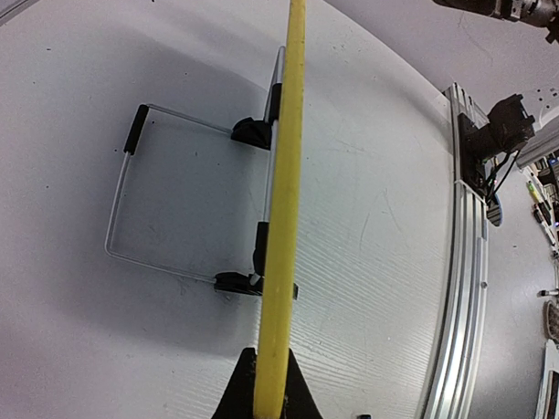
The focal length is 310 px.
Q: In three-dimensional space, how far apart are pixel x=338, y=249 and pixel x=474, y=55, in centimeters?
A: around 59.4 cm
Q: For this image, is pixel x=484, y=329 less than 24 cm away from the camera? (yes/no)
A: no
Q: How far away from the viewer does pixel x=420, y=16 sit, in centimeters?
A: around 53.2 cm
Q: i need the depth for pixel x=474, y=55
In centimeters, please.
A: around 55.6 cm
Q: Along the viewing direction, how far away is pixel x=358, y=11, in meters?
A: around 0.569 m
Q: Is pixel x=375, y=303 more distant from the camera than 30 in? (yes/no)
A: no
